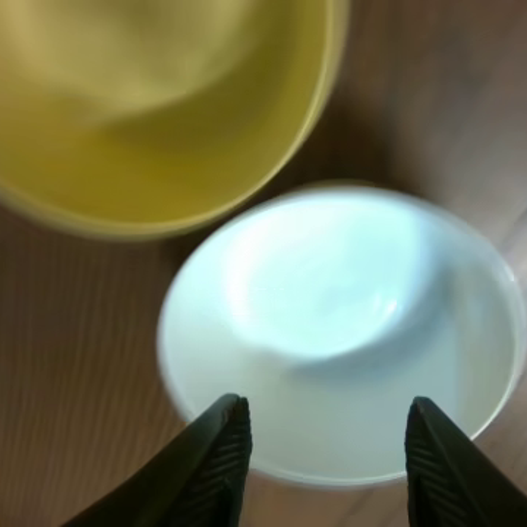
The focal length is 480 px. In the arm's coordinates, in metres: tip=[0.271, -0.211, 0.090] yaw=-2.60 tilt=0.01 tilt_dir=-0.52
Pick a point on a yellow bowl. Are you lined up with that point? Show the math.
Yellow bowl: at (136, 177)
Spot straight below the gripper: (324, 244)
Error right in the picture: about -0.063 m
Error up in the picture: about 0.031 m
Picture right, in the arm's axes = (cos(yaw), sin(yaw)) = (cos(-2.60), sin(-2.60)) = (-0.857, -0.516)
Picture up, in the arm's axes = (-sin(yaw), cos(yaw)) = (0.516, -0.857)
Move = error right * picture right + error up * picture up = -0.063 * (-0.857, -0.516) + 0.031 * (0.516, -0.857) = (0.070, 0.006) m
New position = tip + move = (0.271, -0.211) + (0.070, 0.006) = (0.341, -0.205) m
Length of the move = sqrt(0.070^2 + 0.006^2) = 0.070 m
Lined up (within 0.02 m)? 0.070 >= 0.02, so no
